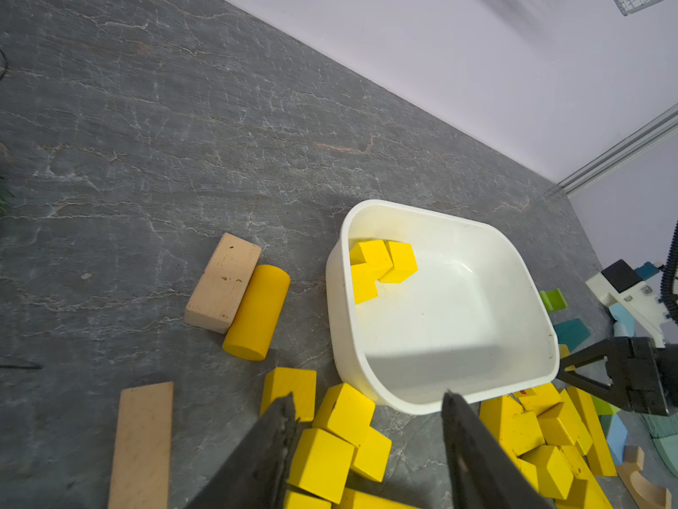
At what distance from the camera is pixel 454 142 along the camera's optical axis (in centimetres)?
53.3

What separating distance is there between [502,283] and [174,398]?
1.150ft

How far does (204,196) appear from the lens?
260mm

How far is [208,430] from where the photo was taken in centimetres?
19.1

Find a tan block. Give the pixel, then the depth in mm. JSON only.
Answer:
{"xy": [221, 283], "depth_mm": 204}

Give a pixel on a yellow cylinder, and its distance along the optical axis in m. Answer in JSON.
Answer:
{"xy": [255, 312], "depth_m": 0.207}

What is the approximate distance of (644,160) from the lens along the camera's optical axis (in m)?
0.613

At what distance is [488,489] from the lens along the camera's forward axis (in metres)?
0.059

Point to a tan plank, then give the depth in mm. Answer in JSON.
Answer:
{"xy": [141, 444], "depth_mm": 165}

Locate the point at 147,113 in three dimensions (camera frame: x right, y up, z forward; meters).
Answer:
(-0.171, 0.119, 0.271)

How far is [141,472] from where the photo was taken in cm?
16.0

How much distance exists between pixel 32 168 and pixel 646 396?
526 mm

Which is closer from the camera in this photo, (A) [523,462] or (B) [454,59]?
(A) [523,462]

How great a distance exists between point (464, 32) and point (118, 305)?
0.575 m

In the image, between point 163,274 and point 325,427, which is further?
point 163,274

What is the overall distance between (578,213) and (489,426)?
699 millimetres

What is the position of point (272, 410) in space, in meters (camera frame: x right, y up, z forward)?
(-0.019, -0.042, 0.085)

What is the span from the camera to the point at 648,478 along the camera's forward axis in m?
0.361

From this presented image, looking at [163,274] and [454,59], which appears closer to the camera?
[163,274]

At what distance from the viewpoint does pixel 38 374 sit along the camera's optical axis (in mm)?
172
